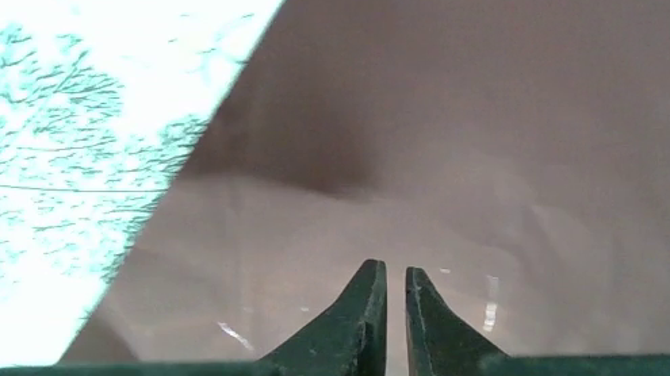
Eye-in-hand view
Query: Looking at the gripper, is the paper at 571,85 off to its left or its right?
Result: right
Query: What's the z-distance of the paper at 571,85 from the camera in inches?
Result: 6.8
